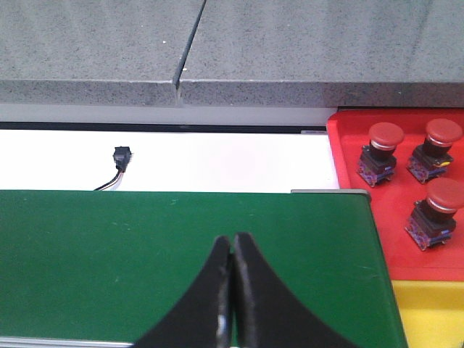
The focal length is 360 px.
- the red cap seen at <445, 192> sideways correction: Right by 20.0 cm.
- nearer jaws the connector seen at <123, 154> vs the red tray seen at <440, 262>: The red tray.
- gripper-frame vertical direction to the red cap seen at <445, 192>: Down.
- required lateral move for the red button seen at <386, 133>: Right.
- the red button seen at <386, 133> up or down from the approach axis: Down.
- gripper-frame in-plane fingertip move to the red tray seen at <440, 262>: Right by 21.3 cm / down by 15.4 cm.
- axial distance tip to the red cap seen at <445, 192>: 21.5 cm.
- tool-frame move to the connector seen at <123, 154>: Left by 15.2 cm / down by 8.6 cm / forward by 36.7 cm.
